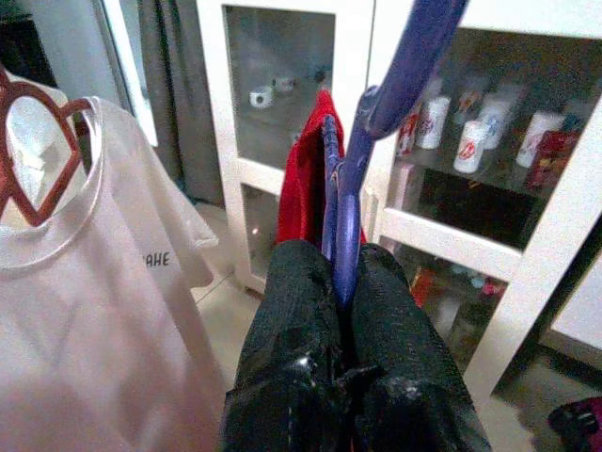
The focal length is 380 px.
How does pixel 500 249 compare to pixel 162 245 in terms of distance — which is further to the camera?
pixel 500 249

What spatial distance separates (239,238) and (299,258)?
38.77 inches

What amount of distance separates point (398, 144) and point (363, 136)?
651 mm

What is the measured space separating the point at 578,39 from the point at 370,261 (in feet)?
1.96

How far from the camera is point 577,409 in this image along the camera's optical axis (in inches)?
32.32

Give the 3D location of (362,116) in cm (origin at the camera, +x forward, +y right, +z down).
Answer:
(6.9, 1.1, -1.9)

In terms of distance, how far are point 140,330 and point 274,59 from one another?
0.73 m

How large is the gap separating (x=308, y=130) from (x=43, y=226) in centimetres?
19.4

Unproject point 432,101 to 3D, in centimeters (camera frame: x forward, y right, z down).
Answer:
(69.1, 24.0, -21.7)

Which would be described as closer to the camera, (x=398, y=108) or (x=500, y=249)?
(x=398, y=108)

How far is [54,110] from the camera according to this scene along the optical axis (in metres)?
0.27

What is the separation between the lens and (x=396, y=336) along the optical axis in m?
0.06

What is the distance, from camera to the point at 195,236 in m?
0.50

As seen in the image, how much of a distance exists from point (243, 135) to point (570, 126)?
63.1 cm

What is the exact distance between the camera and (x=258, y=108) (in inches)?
34.40

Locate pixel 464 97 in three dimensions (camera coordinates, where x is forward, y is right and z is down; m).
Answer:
(0.762, 0.330, -0.247)

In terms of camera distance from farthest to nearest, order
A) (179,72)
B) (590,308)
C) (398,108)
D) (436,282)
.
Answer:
(179,72), (436,282), (590,308), (398,108)

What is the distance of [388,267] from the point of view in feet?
0.27

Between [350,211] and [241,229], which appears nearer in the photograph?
[350,211]

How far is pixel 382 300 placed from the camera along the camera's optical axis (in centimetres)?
7.0

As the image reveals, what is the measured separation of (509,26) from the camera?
0.48m

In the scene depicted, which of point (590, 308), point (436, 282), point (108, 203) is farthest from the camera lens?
point (436, 282)

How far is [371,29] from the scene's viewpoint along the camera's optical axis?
22.93 inches
